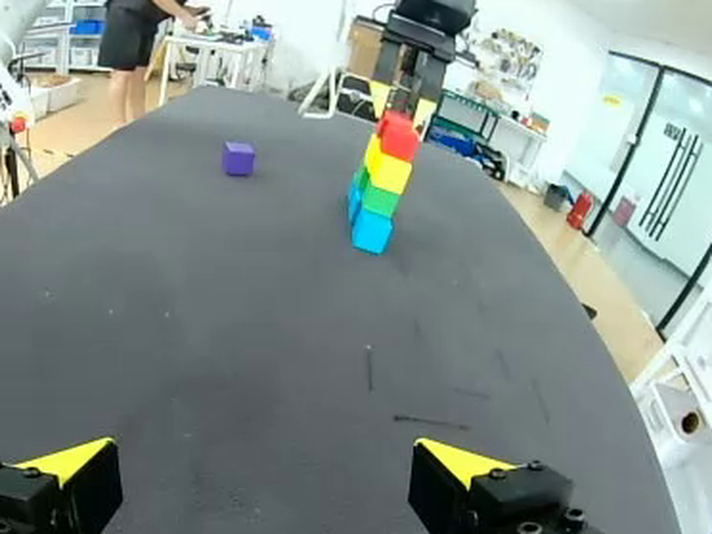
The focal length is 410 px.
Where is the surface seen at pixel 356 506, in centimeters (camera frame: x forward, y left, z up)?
(18.0, -0.5, -12.0)

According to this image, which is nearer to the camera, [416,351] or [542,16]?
[416,351]

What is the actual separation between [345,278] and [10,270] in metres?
0.270

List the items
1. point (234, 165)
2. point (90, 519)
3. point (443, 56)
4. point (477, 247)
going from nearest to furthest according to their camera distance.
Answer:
point (90, 519)
point (443, 56)
point (234, 165)
point (477, 247)

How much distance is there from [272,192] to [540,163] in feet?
15.671

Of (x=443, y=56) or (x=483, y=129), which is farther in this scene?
(x=483, y=129)

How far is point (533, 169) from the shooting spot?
442.5cm

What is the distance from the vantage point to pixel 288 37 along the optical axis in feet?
12.655

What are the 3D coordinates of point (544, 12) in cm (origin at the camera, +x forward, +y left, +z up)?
(357.6, -227.6, 289.2)

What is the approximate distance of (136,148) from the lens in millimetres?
436

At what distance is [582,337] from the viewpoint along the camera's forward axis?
0.418 meters

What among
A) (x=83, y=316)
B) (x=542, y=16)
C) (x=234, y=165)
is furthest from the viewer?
(x=542, y=16)

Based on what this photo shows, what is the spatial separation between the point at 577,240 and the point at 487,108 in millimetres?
1602

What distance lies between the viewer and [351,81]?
3.576 m

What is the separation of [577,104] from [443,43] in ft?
15.882

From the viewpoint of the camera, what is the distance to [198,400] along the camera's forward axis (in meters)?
0.198

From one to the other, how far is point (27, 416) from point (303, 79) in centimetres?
453.4

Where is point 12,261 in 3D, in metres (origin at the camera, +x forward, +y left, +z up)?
(0.222, 0.252, 0.011)

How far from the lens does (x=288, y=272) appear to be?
0.322 m

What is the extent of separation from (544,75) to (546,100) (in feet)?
0.965

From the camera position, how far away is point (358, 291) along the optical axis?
334mm

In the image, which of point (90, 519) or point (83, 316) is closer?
point (90, 519)

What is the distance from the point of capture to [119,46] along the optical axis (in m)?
1.559
